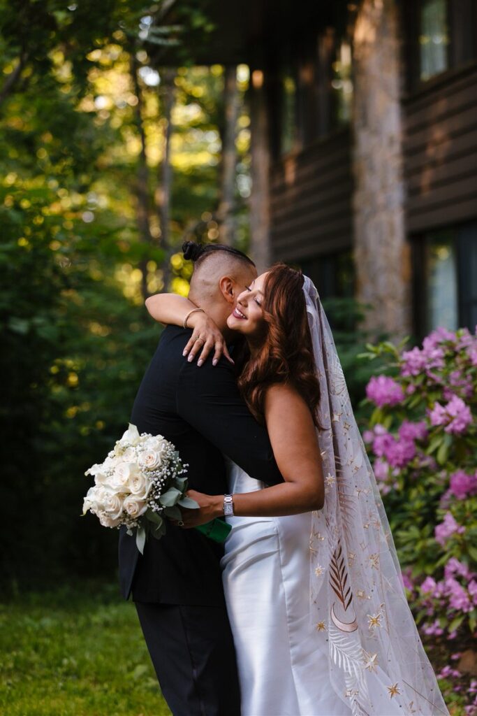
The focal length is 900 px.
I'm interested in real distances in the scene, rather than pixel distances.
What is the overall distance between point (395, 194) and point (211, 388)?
8469mm

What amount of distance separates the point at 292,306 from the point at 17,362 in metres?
6.02

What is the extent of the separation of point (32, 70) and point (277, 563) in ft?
20.4

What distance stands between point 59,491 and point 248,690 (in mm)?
7396

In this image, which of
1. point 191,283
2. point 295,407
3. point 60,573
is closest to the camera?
point 295,407

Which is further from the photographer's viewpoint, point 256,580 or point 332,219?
point 332,219

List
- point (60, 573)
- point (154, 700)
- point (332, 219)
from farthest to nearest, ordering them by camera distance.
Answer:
point (332, 219) → point (60, 573) → point (154, 700)

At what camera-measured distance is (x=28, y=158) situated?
13773 millimetres

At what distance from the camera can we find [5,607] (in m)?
7.24

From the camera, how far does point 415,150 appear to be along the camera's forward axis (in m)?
10.4

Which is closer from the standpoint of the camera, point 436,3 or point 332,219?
point 436,3

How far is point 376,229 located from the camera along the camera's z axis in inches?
436

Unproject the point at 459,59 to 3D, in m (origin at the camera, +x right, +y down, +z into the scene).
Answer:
(2.33, -3.14, 9.50)

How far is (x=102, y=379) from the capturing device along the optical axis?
31.2 feet

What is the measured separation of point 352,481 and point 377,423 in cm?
240

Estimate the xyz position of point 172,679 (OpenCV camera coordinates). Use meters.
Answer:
(-0.21, 1.00, 2.80)

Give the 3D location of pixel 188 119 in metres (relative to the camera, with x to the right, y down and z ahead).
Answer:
(-1.49, -7.08, 26.78)

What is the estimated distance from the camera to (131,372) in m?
9.59

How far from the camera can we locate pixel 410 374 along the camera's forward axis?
519 centimetres

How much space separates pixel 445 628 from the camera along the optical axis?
17.9ft

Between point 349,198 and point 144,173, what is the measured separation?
4.37 metres

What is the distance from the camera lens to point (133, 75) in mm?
13125
